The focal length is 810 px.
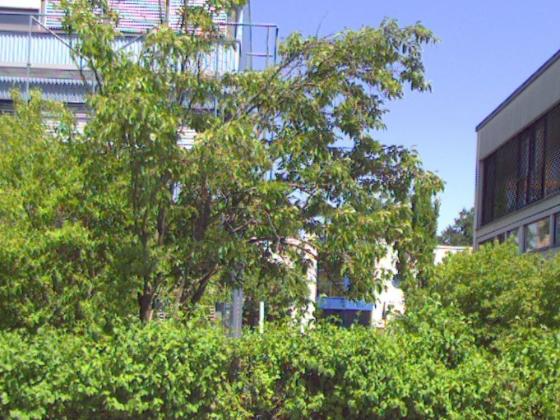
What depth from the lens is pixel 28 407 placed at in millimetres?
7513

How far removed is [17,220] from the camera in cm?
856

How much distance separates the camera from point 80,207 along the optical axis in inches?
365

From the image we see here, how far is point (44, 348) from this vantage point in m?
7.68

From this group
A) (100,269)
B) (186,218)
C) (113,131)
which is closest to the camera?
(113,131)

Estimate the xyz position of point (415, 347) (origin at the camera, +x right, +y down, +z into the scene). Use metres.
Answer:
(1.35, 1.32, 8.02)

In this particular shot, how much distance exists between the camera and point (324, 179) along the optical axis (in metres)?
11.2

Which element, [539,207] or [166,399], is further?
[539,207]

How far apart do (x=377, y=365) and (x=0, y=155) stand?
4835 millimetres

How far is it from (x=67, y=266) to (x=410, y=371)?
14.8ft

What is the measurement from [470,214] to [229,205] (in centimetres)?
2382

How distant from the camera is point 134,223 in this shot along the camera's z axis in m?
10.4

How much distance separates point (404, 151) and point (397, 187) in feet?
1.72

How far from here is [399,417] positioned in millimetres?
7687

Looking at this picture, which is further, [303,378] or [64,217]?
[64,217]

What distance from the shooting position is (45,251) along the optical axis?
859cm

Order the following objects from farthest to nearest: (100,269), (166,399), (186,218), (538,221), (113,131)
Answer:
(538,221), (186,218), (100,269), (113,131), (166,399)

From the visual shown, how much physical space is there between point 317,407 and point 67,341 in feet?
8.32

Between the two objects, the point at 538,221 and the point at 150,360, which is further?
the point at 538,221

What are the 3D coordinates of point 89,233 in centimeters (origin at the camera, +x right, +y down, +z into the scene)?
(-235, 28, 996)

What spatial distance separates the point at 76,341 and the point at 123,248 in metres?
1.28

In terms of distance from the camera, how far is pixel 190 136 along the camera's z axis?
8.50 m

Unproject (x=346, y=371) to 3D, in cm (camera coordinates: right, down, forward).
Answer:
(63, 145, 750)
